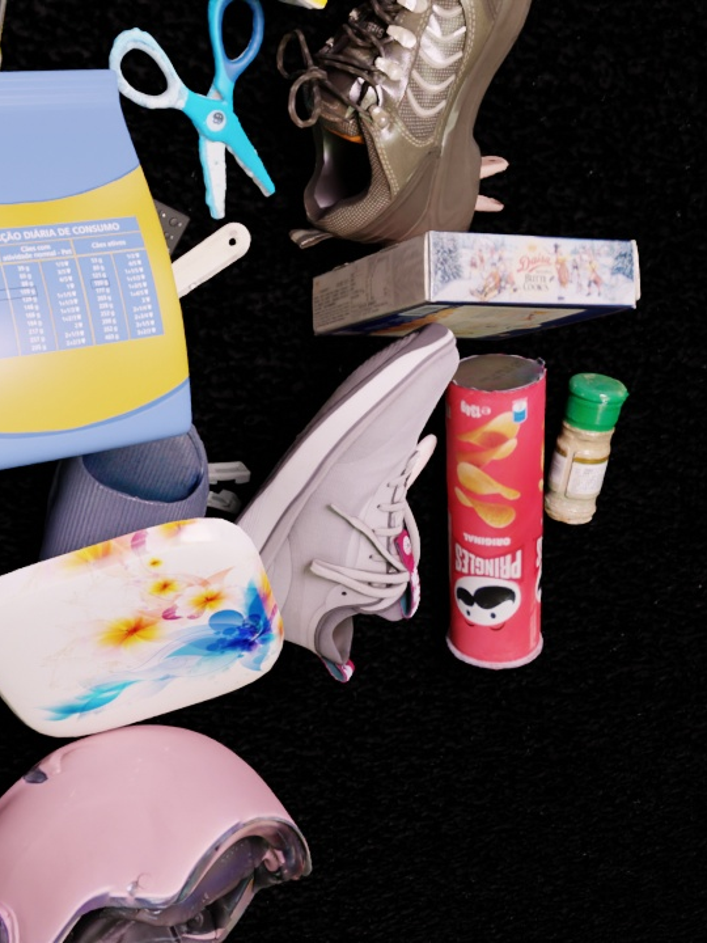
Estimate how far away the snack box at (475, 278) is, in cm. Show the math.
Opposite edges: (313, 284), (640, 284)
Real size across the line of sight ≈ 20.2 cm
Size in pixels = 640 − 313 = 327 px
Focal length ≈ 1200 px
Distance from the camera = focal length × real size ÷ size in pixels = 1200 × 20.2 ÷ 327 = 74.1 cm
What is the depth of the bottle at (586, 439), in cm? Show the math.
Opposite edges: (602, 374), (566, 523)
Real size across the line of sight ≈ 11.4 cm
Size in pixels = √((602 − 566)² + (523 − 374)²) = 153 px
Distance from the camera = focal length × real size ÷ size in pixels = 1200 × 11.4 ÷ 153 = 89.4 cm
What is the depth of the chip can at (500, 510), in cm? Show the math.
Opposite edges: (495, 353), (495, 668)
Real size across the line of sight ≈ 23.0 cm
Size in pixels = 668 − 353 = 315 px
Distance from the camera = focal length × real size ÷ size in pixels = 1200 × 23.0 ÷ 315 = 87.6 cm
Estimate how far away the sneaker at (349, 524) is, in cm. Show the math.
Opposite edges: (459, 355), (276, 601)
Real size across the line of sight ≈ 19.4 cm
Size in pixels = √((459 − 276)² + (601 − 355)²) = 307 px
Distance from the camera = focal length × real size ÷ size in pixels = 1200 × 19.4 ÷ 307 = 75.8 cm
